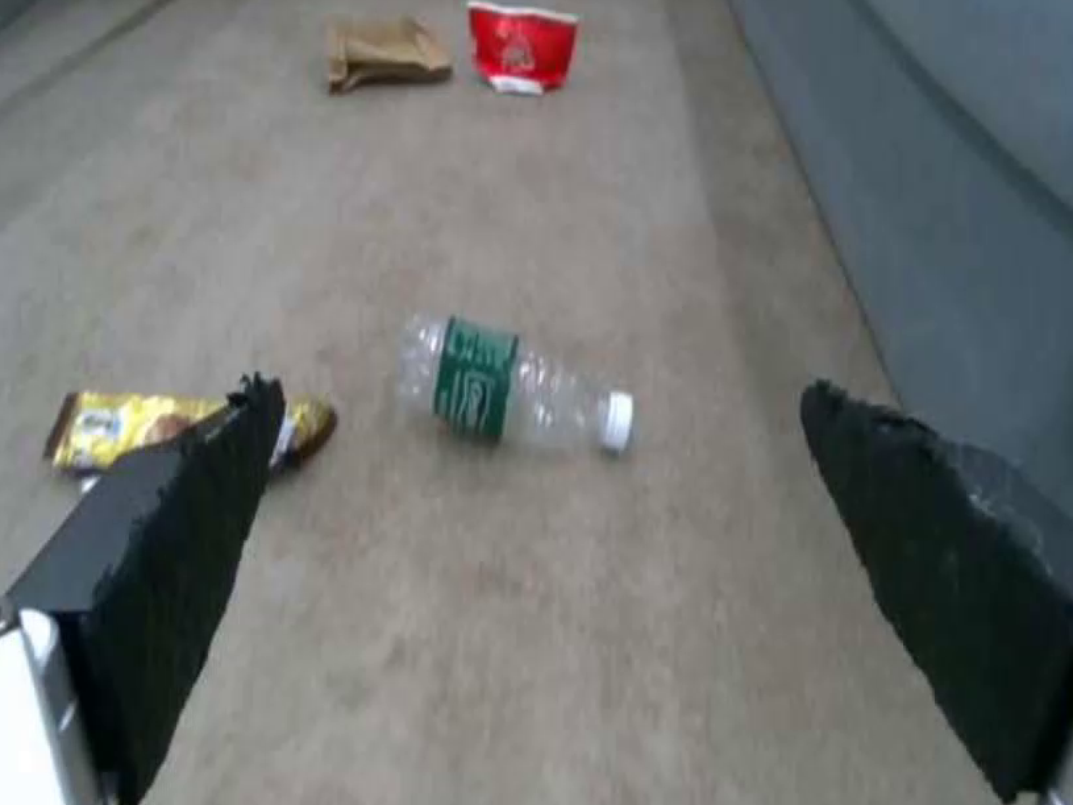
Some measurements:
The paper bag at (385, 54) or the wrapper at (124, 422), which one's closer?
wrapper
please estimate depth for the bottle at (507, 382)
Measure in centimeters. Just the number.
46.2
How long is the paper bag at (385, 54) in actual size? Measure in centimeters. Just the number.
16.9
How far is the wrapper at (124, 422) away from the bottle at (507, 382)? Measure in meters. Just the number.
0.294
